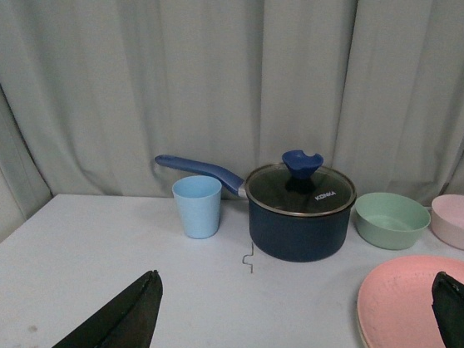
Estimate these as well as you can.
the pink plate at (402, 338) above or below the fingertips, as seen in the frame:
below
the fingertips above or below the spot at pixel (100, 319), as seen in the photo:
above
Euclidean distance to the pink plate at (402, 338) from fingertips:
0.339m
